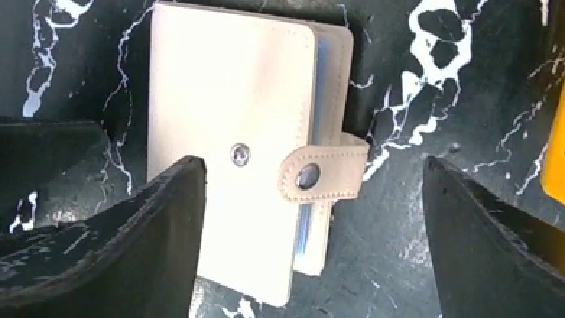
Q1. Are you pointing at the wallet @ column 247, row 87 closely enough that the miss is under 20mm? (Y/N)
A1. N

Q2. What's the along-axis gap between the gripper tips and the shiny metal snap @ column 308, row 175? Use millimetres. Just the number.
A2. 23

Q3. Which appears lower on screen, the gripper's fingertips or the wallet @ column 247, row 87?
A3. the gripper's fingertips

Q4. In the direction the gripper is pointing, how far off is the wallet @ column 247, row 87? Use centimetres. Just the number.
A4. 5.5

